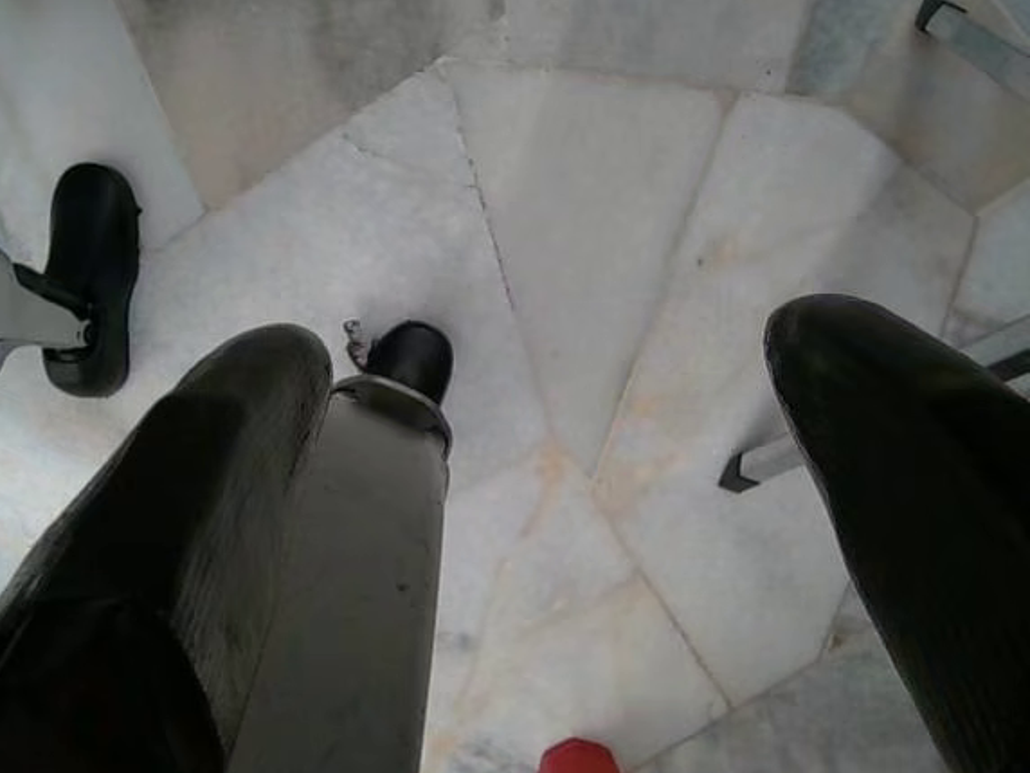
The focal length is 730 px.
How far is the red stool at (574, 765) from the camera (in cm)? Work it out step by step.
True span ≈ 7.0 cm
Edges: (541, 765), (614, 765)
Span in pixels = 614 - 541 = 73 px
Depth = focal length × true span / span in pixels = 730 × 7.0 / 73 = 70.0 cm
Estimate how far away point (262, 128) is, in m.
0.600
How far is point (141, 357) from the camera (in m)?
0.635
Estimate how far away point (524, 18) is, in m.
0.586
